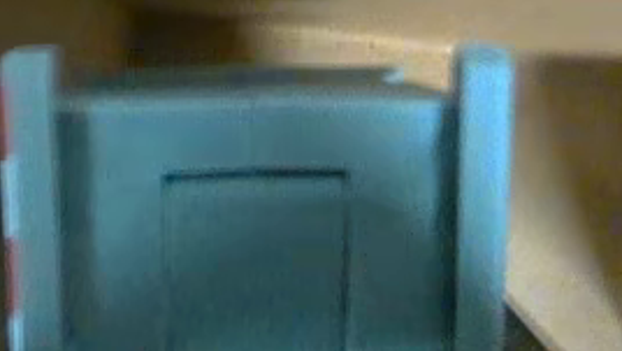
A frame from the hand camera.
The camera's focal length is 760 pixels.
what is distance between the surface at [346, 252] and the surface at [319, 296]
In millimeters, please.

approximately 5 mm

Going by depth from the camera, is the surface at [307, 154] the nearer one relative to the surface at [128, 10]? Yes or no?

yes

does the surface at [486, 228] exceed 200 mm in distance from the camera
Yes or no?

no

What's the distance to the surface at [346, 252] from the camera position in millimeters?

approximately 79 mm

